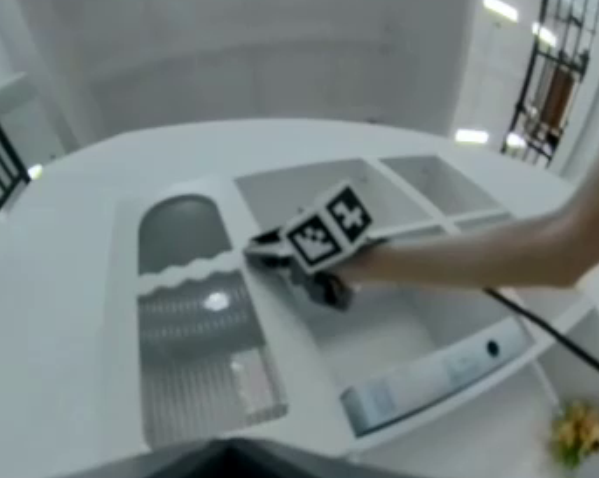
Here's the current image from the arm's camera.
1. Give me the depth of the door @ (198, 334).
328 mm, roughly.
2. Estimate the true distance between pixel (75, 210) and the door @ (198, 334).
Approximately 1229 mm.
3. Pixel (268, 253) and pixel (217, 433): which of them is farther from the lens?
Probably pixel (268, 253).
4. How far into the scene is pixel (271, 220), counting from the camera?
Its depth is about 797 mm.
